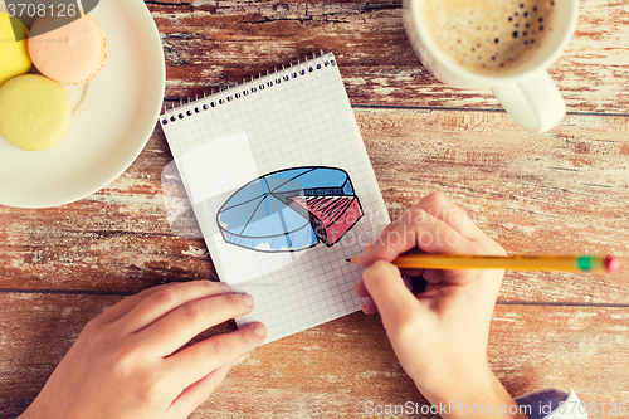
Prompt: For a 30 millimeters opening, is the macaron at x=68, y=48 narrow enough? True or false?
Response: false

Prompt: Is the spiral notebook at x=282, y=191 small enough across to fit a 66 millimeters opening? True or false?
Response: false

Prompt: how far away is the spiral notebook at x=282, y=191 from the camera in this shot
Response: Maybe 327 millimeters.

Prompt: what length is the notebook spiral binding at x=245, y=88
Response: It comes to about 114 millimeters.

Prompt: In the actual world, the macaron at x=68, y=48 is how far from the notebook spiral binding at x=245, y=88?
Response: approx 101 millimeters

